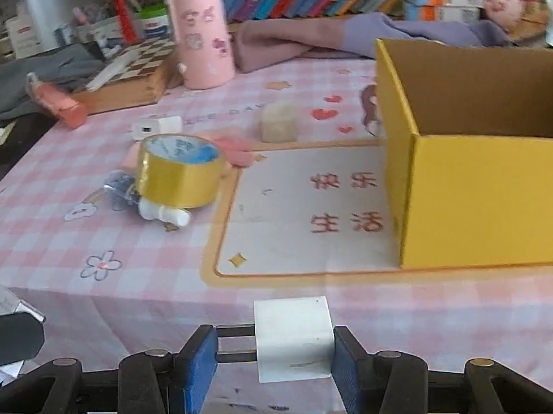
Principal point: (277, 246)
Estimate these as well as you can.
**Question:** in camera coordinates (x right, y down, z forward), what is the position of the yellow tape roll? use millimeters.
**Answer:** (-77, -53, 350)

